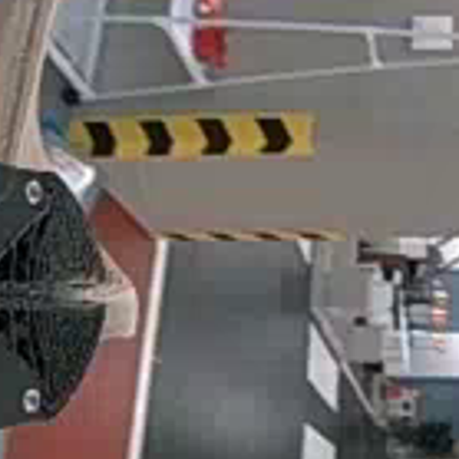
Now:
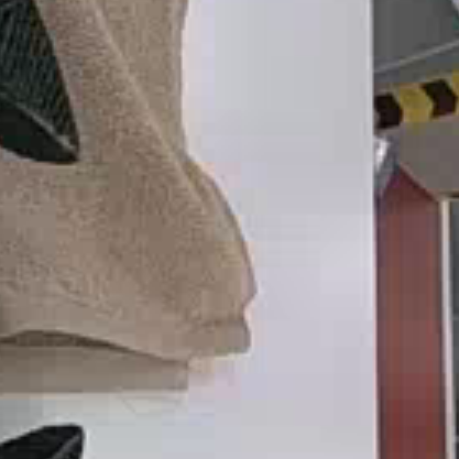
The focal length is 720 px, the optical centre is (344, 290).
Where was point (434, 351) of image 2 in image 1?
[126, 391]
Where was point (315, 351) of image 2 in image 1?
out of view
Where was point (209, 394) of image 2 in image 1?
out of view
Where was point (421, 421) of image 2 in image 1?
out of view
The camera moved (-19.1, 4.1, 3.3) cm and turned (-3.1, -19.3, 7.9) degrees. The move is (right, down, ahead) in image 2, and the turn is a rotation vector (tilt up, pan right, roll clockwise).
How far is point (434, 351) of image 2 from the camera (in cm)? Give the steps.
In image 1: (126, 391)
Lens distortion: small
Without the rotation = (126, 391) rotated by (3.1, 19.3, -7.9) degrees = (387, 359)
Parallax in x = 387 - 434 = -47 px
Pixels from centre = 387 - 344 = 43 px
Depth = (focal length × move right - pixels from centre × move ahead) / parallax = (720 × (-19.1) - 43 × 3.3) / (-47) = (-13752 - 141.9) / (-47) = -13893.9 / (-47) = 295.6 cm
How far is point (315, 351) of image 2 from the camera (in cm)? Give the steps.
In image 1: out of view, so can't triangulate
Depth ≈ 40.3 cm
